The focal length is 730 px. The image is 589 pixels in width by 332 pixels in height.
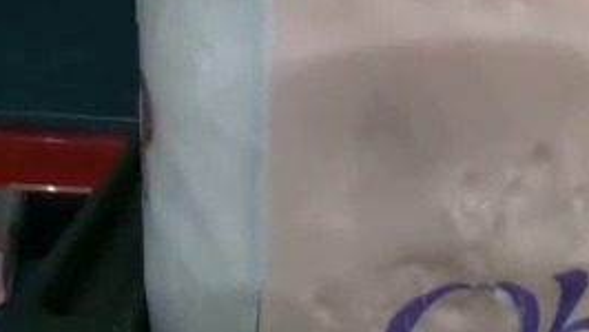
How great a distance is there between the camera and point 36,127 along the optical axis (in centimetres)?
41.5

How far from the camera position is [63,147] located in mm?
415

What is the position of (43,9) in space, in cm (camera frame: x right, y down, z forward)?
(-15.4, -9.7, 45.6)

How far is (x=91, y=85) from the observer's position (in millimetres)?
429

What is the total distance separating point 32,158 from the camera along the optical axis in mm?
418

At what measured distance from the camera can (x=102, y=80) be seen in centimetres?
43.2

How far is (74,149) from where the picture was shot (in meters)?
0.416

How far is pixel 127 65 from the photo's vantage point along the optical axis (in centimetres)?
43.8

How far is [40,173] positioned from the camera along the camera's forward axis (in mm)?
422

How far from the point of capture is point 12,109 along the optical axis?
418mm
